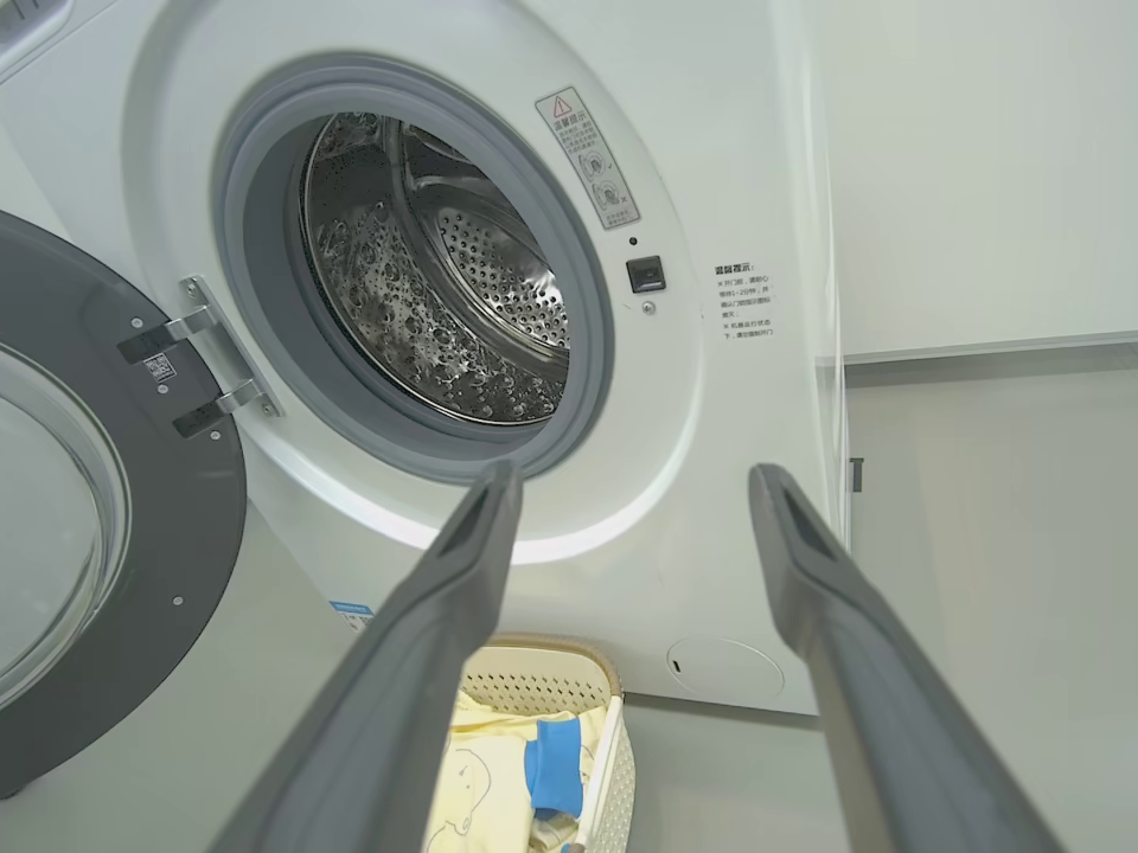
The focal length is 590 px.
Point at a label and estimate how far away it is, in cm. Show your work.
Pixel: (586, 159)
Endpoints: (553, 94), (627, 223)
Size in the image = √((627 − 553)² + (223 − 94)²) = 149 px
Real size ≈ 7.5 cm
Depth = focal length × real size ÷ size in the image = 590 × 7.5 ÷ 149 = 29.7 cm
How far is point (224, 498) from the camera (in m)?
0.486
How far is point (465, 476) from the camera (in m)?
0.483
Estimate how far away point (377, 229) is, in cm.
67.8
